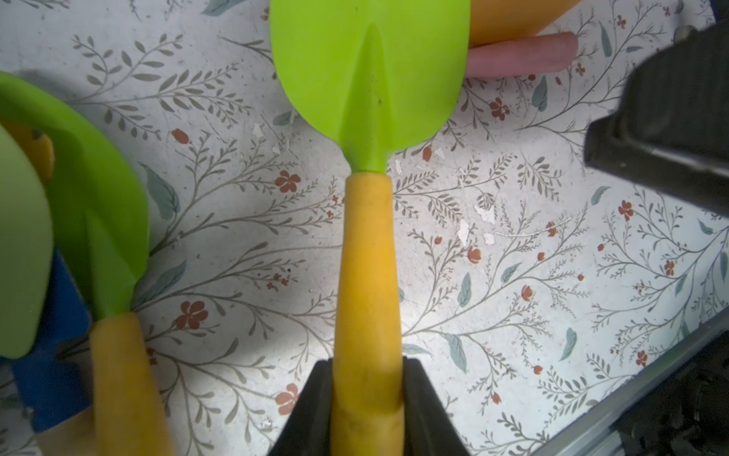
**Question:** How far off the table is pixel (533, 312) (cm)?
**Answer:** 0.0 cm

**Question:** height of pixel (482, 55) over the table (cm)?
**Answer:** 1.6 cm

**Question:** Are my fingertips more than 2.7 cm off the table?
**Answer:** Yes

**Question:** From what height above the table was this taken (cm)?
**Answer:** 16.2 cm

